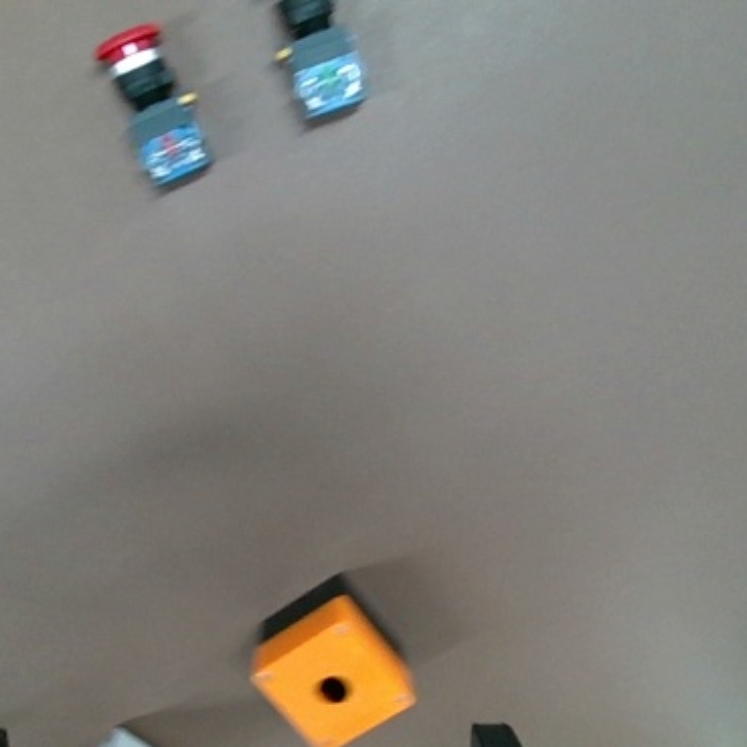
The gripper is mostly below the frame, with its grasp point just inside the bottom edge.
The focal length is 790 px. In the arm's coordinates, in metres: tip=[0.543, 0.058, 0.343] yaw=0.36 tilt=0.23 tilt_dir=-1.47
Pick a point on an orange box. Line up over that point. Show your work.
Orange box: pixel (333, 677)
Going straight down, the gripper lands at: (301, 366)
Gap right in the image ≈ 0.021 m
Gap up in the image ≈ -0.197 m
Image right, in the arm's axes = (cos(yaw), sin(yaw)) = (cos(0.36), sin(0.36)) = (0.936, 0.352)
Image up, in the arm's axes = (-sin(yaw), cos(yaw)) = (-0.352, 0.936)
Move = gap right * image right + gap up * image up = 0.021 * (0.936, 0.352) + (-0.197) * (-0.352, 0.936) = (0.089, -0.177) m
Target = tip + move = (0.543, 0.058) + (0.089, -0.177) = (0.632, -0.119) m
Length of the move = sqrt(0.089^2 + (-0.177)^2) = 0.198 m
Lined up before moving (within 0.02 m)? 0.198 >= 0.02, so no
